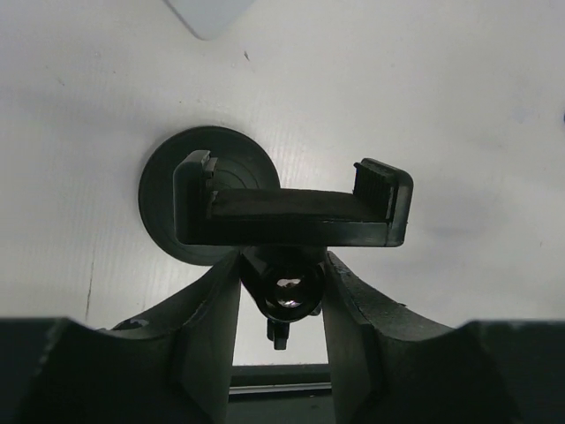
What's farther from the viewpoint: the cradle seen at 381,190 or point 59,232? point 59,232
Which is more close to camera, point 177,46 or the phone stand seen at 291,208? phone stand seen at 291,208
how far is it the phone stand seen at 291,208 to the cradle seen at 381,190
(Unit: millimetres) 30
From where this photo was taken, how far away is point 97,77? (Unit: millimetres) 233
